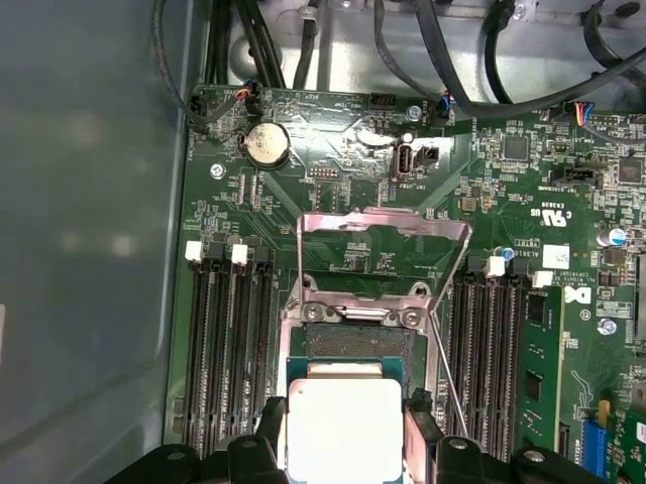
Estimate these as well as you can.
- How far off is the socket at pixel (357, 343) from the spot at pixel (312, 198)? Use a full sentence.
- In the real scene, the spot at pixel (312, 198) and the socket at pixel (357, 343) are separated by 73 mm, point to point.
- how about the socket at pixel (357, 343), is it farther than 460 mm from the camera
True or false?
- False
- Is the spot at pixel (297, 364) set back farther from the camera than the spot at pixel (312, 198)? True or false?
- False
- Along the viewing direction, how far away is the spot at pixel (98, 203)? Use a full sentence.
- The spot at pixel (98, 203) lies at roughly 126 mm from the camera.
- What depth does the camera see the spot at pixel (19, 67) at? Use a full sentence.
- Looking through the camera, the spot at pixel (19, 67) is about 86 mm away.
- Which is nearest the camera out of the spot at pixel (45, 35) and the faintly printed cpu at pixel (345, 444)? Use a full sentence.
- Of the spot at pixel (45, 35) and the faintly printed cpu at pixel (345, 444), nearest the camera position is the spot at pixel (45, 35).
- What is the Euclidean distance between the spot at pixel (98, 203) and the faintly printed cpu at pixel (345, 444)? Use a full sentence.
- The real-world distance between the spot at pixel (98, 203) and the faintly printed cpu at pixel (345, 444) is approximately 117 mm.
